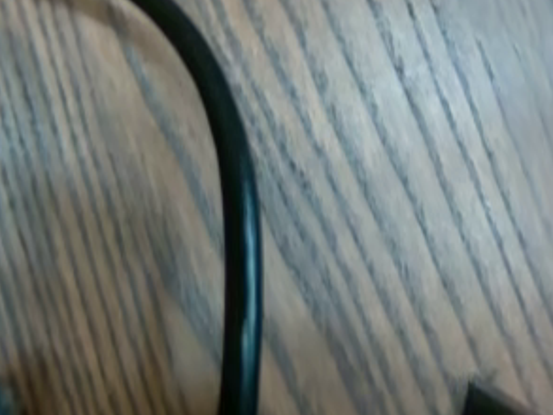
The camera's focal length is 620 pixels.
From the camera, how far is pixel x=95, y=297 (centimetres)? Looks like 12.0 centimetres.
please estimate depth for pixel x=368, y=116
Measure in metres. Its depth is about 0.139 metres.
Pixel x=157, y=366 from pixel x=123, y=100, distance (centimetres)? roughly 5.4 centimetres
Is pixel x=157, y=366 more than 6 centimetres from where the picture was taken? yes
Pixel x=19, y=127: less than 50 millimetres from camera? no
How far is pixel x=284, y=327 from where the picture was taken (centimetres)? About 13.2 centimetres.
